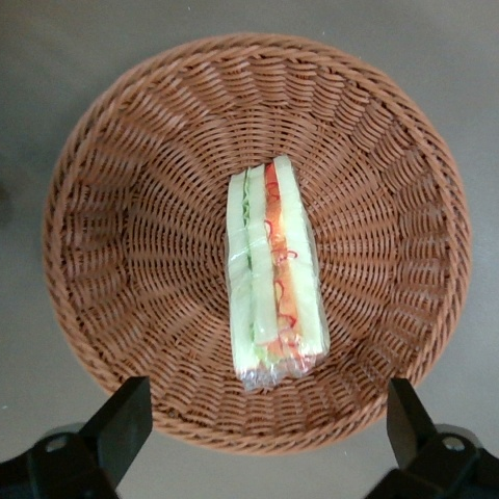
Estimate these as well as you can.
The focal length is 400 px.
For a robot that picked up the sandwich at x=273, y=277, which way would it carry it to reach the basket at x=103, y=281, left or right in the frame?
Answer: left
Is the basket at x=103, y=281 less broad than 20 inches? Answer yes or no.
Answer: yes
